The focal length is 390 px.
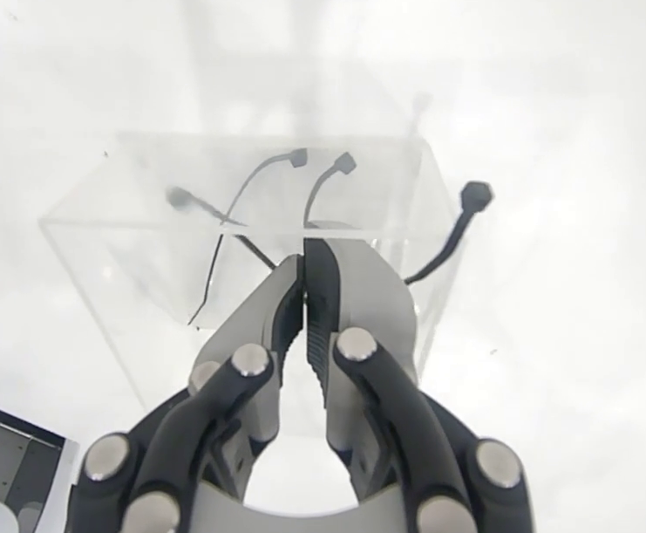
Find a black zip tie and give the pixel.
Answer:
[472,196]

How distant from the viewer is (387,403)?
79mm

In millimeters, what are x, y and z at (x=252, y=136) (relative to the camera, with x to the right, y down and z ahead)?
(-21, -38, 111)

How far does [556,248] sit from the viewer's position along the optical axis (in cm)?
12.8

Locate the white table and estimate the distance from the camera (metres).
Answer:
(581, 81), 0.095 metres

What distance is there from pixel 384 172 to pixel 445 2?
4.3 cm

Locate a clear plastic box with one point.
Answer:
(95,256)

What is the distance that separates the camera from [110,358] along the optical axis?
0.648ft

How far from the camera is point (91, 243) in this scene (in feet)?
0.476

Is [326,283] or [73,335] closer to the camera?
[326,283]

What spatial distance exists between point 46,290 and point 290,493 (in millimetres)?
228

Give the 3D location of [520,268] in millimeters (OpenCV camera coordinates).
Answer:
(66, 0, 135)

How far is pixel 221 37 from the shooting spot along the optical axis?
94 mm

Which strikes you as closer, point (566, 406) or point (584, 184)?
point (584, 184)

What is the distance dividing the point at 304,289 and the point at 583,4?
0.092 metres

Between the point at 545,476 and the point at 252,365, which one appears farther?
the point at 545,476

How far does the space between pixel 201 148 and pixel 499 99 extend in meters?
0.083

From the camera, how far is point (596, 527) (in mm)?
273

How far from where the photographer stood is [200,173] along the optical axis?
12.0cm

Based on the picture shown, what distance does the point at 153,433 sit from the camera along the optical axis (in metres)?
0.077
